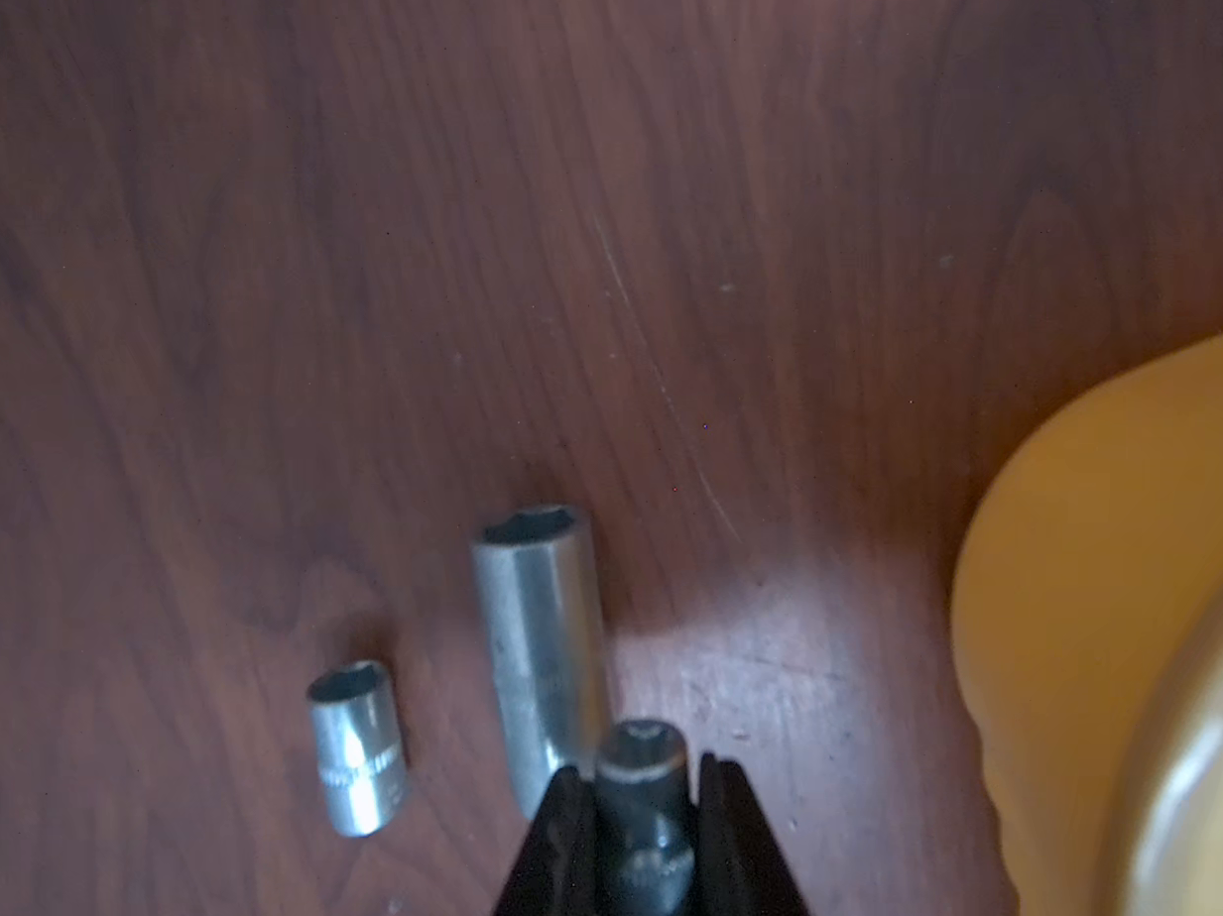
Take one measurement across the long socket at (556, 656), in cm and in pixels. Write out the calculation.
Actual size ≈ 1.9 cm
Edges: (492, 668), (603, 649)
Size in the image = √((603 − 492)² + (668 − 649)²) = 113 px
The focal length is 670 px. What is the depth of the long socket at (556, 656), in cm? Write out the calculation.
Distance from the camera = focal length × actual size ÷ size in the image = 670 × 1.9 ÷ 113 = 11.3 cm
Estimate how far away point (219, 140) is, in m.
0.11
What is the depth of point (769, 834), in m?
0.08
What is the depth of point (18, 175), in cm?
11.3
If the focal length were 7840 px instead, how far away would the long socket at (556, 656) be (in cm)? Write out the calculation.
Distance from the camera = focal length × actual size ÷ size in the image = 7840 × 1.9 ÷ 113 = 131.8 cm
